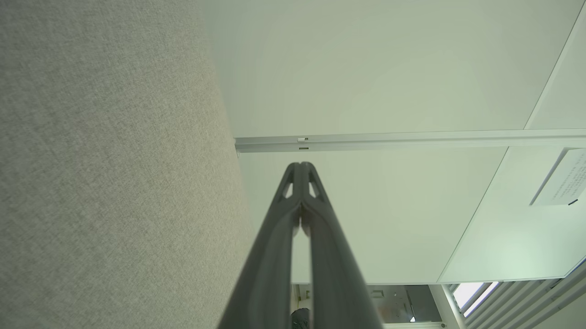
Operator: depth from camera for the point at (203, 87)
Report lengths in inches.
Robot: Roughly 11.2 in.
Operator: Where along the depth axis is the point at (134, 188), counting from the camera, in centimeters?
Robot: 16.7 cm or so.
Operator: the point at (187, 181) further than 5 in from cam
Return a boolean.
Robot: True
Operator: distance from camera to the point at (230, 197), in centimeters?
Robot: Maybe 35.9 cm.
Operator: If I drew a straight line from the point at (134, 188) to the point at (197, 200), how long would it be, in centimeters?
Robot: Looks like 9.3 cm.
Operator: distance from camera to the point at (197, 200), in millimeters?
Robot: 255 mm, roughly.
